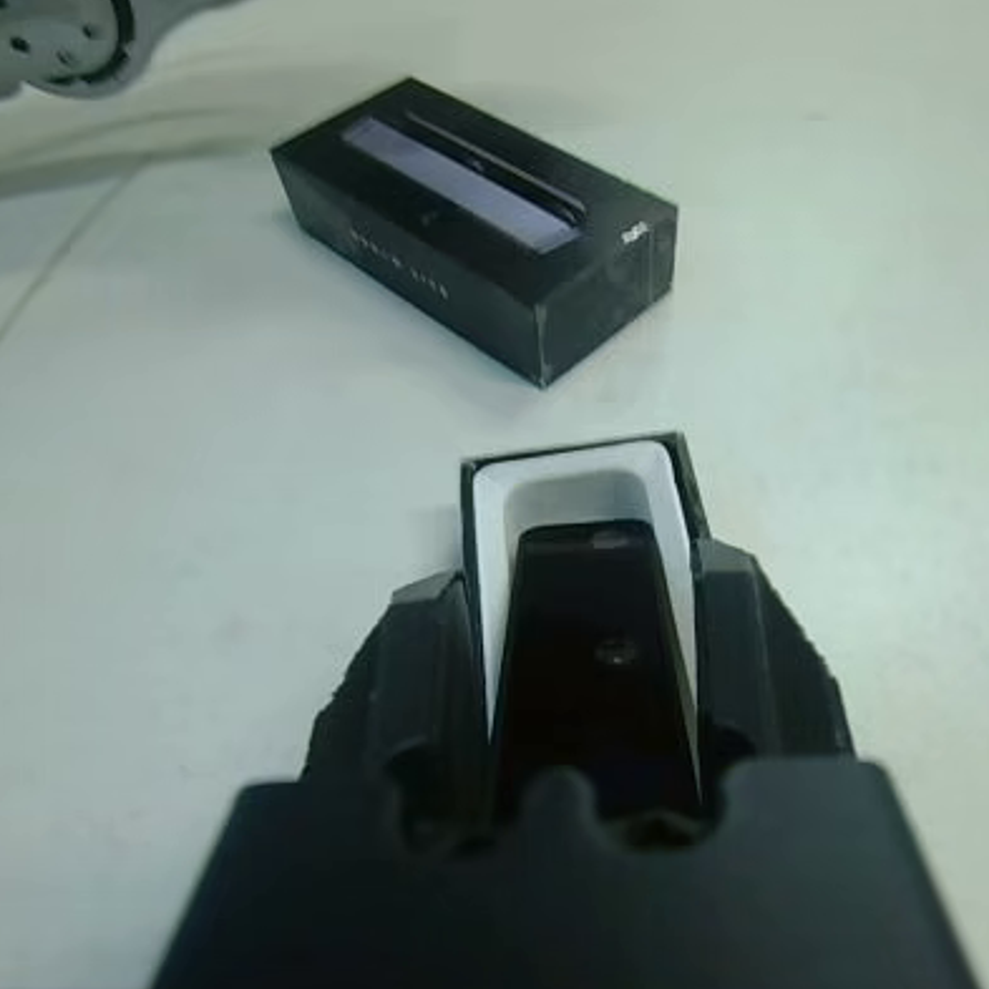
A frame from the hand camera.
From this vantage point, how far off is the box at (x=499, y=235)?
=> Around 19.4 centimeters
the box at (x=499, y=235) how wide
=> Around 5.7 centimeters
